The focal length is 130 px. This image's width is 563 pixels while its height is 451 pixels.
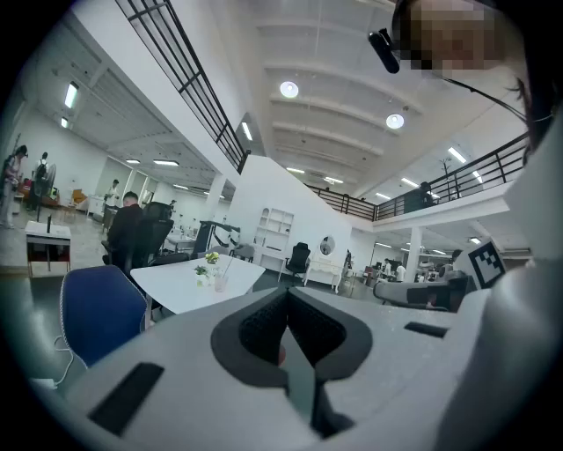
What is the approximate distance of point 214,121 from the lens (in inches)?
93.15

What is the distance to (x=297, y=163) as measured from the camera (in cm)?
776.3

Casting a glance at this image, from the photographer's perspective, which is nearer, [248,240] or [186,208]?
[248,240]

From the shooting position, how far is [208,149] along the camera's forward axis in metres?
2.410

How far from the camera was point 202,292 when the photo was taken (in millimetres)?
625

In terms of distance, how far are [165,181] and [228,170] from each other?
4.349m

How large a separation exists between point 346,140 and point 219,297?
6.903 m

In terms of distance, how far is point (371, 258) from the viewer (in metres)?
6.101

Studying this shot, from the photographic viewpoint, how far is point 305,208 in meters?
3.902

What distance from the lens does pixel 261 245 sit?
3.720m

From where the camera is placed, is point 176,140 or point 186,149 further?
point 186,149

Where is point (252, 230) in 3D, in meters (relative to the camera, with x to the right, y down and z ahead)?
(-0.864, 0.190, 3.763)

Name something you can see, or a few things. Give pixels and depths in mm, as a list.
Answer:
- cup (220,283): 694 mm
- thin stick (228,266): 1205 mm

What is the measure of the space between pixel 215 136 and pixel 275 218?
2.726 metres

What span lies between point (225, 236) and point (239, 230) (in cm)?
89.7

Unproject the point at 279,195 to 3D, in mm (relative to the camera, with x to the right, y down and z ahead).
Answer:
(-109, -832, 3918)

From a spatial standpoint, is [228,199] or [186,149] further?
[228,199]

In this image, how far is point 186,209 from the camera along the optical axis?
535.7 cm
